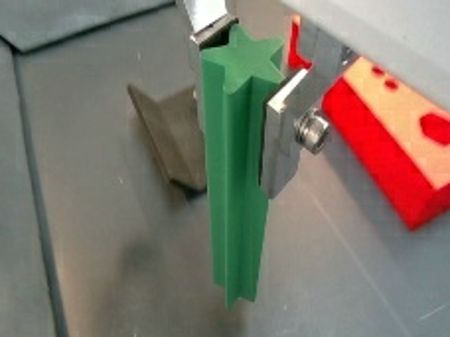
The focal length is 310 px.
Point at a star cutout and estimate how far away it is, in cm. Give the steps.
Pixel: (245, 58)
Endpoints: (211, 62), (281, 48)
Span in the image = sqrt((281 - 211)^2 + (62 - 48)^2) = 71 px
Actual span: about 3.1 cm
Distance from the camera = focal length * actual span / span in the image = 310 * 3.1 / 71 = 13.5 cm
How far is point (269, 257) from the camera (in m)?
0.284
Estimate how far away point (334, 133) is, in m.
0.356
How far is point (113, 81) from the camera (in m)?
0.404
